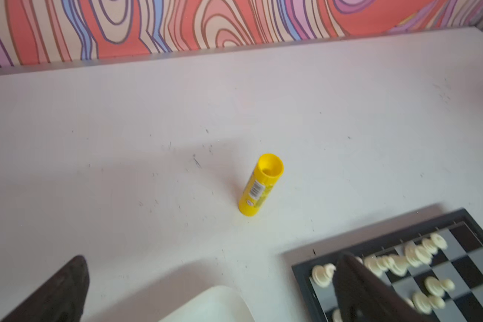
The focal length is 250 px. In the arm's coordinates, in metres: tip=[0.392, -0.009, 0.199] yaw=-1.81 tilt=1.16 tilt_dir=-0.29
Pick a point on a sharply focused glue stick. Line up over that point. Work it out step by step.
Sharply focused glue stick: pixel (260, 185)
Going straight down, the gripper lands at: (189, 320)
Error right in the picture ≈ 0.062 m
Error up in the picture ≈ 0.094 m
Picture right, in the arm's axes = (cos(yaw), sin(yaw)) = (cos(-1.81), sin(-1.81)) = (-0.237, -0.972)
Picture up, in the arm's axes = (-sin(yaw), cos(yaw)) = (0.972, -0.237)
Move = error right × picture right + error up × picture up = 0.062 × (-0.237, -0.972) + 0.094 × (0.972, -0.237) = (0.077, -0.083) m
Goal = tip + move = (0.392, -0.009) + (0.077, -0.083) = (0.469, -0.092) m
Length of the move = √(0.077² + (-0.083)²) = 0.113 m
Lined up before moving (within 0.02 m)? 0.113 ≥ 0.02, so no
